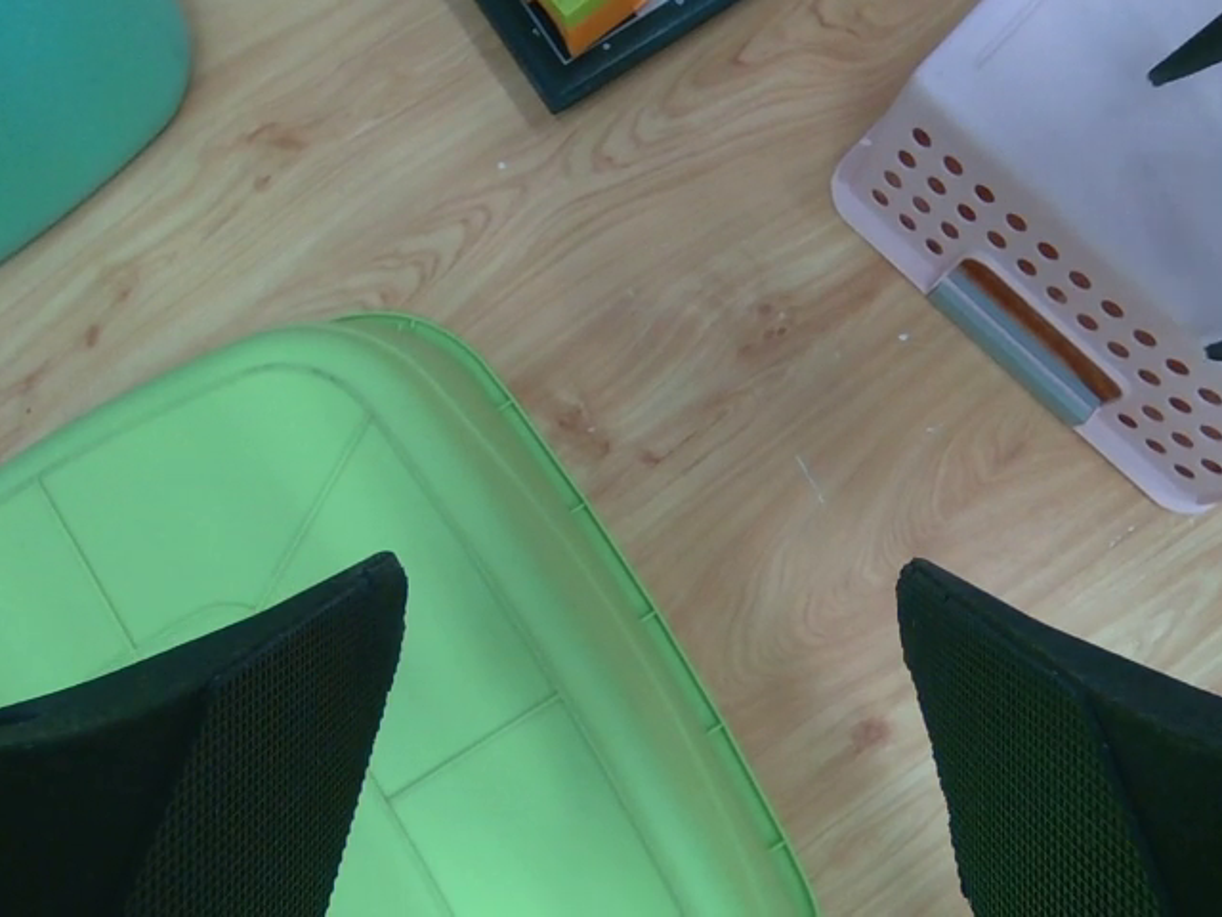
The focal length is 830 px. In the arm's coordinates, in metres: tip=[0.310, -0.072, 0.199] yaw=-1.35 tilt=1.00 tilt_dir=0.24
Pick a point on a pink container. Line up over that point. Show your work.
Pink container: pixel (1186, 214)
Spot straight below the gripper: (665, 570)
Offset right in the picture ~ 0.164 m
Offset up in the picture ~ 0.116 m
Picture right, in the arm's axes = (cos(yaw), sin(yaw)) = (cos(-1.35), sin(-1.35)) = (0.219, -0.976)
Picture up, in the arm's axes = (-sin(yaw), cos(yaw)) = (0.976, 0.219)
Move = offset right * picture right + offset up * picture up = 0.164 * (0.219, -0.976) + 0.116 * (0.976, 0.219) = (0.149, -0.135) m
Target = tip + move = (0.310, -0.072) + (0.149, -0.135) = (0.459, -0.207) m
Length of the move = sqrt(0.149**2 + (-0.135)**2) = 0.201 m
Lined up to begin with (within 0.02 m)? 0.201 >= 0.02, so no
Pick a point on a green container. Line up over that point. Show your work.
Green container: pixel (337, 444)
Spot straight below the gripper: (665, 570)
Offset right in the picture ~ -0.103 m
Offset up in the picture ~ 0.038 m
Picture right, in the arm's axes = (cos(yaw), sin(yaw)) = (cos(-1.35), sin(-1.35)) = (0.219, -0.976)
Picture up, in the arm's axes = (-sin(yaw), cos(yaw)) = (0.976, 0.219)
Move = offset right * picture right + offset up * picture up = -0.103 * (0.219, -0.976) + 0.038 * (0.976, 0.219) = (0.015, 0.109) m
Target = tip + move = (0.310, -0.072) + (0.015, 0.109) = (0.325, 0.037) m
Length of the move = sqrt(0.015**2 + 0.109**2) = 0.110 m
Lined up to begin with (within 0.02 m)? 0.110 >= 0.02, so no
